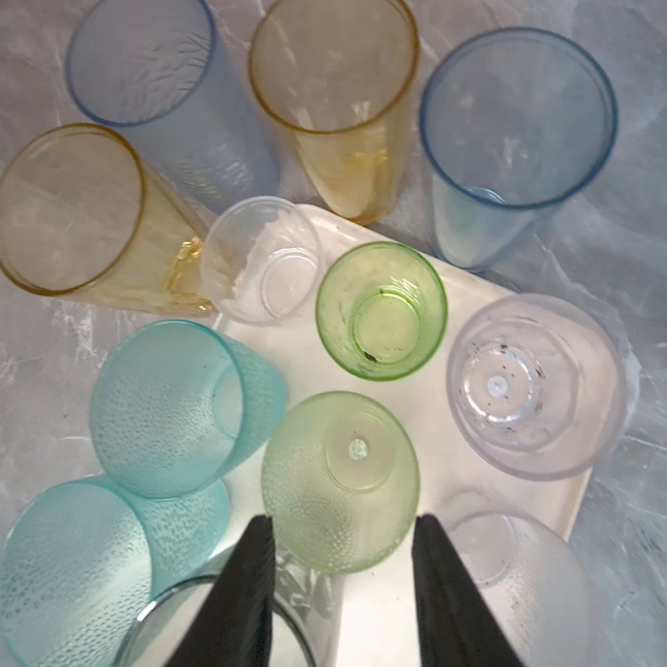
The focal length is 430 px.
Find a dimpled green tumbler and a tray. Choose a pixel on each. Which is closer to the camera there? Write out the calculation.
Dimpled green tumbler: pixel (341, 468), depth ≈ 20.2 cm
Tray: pixel (379, 636), depth ≈ 27.3 cm
Depths: 20.2 < 27.3
Closer: dimpled green tumbler
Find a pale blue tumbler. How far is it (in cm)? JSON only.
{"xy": [135, 30], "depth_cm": 24.8}
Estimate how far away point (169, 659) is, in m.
0.06
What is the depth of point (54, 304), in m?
0.35
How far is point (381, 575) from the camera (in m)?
0.28
